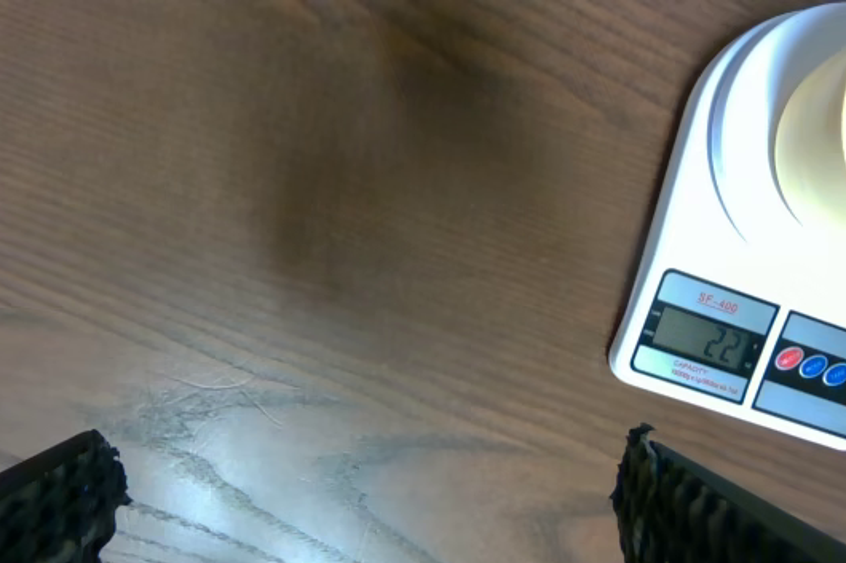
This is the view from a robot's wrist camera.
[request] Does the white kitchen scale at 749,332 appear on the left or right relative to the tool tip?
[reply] right
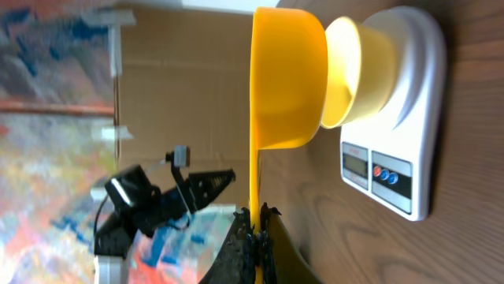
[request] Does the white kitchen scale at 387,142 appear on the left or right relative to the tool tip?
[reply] right
